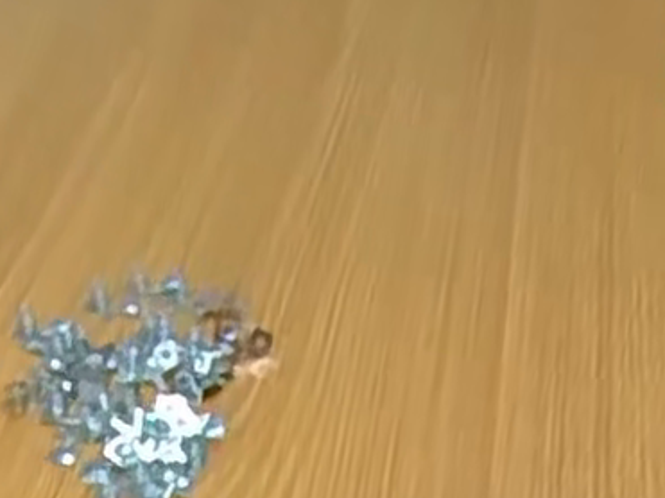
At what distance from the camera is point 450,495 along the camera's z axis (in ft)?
1.304

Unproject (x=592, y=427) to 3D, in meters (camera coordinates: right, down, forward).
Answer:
(0.080, 0.055, 0.421)

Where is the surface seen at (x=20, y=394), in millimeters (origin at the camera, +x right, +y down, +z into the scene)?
(-104, 49, 437)

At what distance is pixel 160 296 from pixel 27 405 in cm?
7.1

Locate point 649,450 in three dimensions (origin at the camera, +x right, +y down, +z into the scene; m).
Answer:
(0.095, 0.061, 0.413)

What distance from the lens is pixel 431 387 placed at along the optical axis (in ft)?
1.418

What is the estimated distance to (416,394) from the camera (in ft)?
1.407

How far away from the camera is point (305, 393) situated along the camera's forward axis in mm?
438

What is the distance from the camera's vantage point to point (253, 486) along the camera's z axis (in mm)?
405

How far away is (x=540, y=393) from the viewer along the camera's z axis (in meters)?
0.435

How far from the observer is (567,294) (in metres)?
0.474

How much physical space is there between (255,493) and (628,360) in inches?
5.18

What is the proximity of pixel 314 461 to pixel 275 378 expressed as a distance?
4.3 cm

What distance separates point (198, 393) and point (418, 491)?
8.3 cm

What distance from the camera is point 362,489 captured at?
1.311ft

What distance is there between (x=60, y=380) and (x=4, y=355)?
27mm

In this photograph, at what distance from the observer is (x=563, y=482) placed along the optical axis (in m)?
0.404
